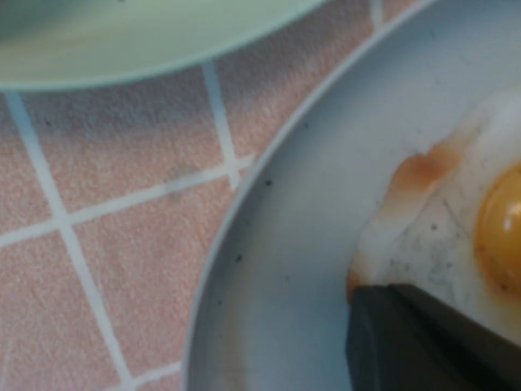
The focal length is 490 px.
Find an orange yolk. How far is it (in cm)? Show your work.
Position in the image: (501, 220)
Edge pixels: (500, 177), (500, 290)
Span in pixels = 290 - 177 = 113 px
Physical span ≈ 2.9 cm
Distance from the camera = focal length · physical span / span in pixels = 490 · 2.9 / 113 = 12.6 cm
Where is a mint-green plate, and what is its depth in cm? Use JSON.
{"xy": [31, 45], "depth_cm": 8.5}
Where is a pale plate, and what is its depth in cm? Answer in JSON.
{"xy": [395, 99], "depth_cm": 11.5}
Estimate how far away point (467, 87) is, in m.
0.12
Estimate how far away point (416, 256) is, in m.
0.12
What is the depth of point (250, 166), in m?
0.12
